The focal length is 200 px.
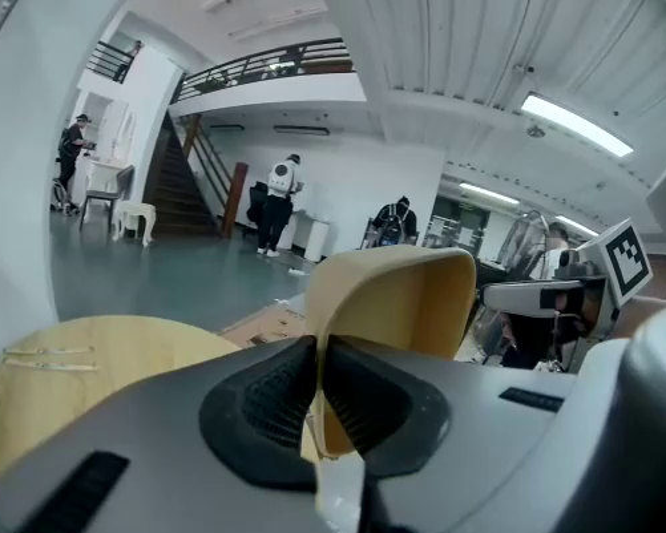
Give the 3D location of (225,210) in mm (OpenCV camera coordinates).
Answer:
(-1725, -873, 2849)

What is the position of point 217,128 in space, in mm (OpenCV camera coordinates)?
(-2884, -3446, 3816)

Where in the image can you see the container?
(395, 305)

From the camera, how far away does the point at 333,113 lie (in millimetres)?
2877

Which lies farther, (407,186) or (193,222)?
(407,186)

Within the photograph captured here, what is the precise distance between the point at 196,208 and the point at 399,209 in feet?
10.683

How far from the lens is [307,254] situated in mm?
3464

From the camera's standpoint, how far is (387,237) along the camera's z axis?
260.0 centimetres

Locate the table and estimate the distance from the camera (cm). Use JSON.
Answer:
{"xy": [157, 346], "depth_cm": 33.9}

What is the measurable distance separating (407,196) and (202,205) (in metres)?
3.662

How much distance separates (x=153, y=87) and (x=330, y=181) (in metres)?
3.208

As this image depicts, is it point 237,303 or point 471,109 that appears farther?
point 471,109

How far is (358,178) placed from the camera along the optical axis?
3.484 metres

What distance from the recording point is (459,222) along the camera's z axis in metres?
4.776

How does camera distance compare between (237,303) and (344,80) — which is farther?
(344,80)

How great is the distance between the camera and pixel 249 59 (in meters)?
2.538

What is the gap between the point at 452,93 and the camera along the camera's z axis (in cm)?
166.6

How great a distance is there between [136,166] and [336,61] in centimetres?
324.1

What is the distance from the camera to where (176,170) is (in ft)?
8.969
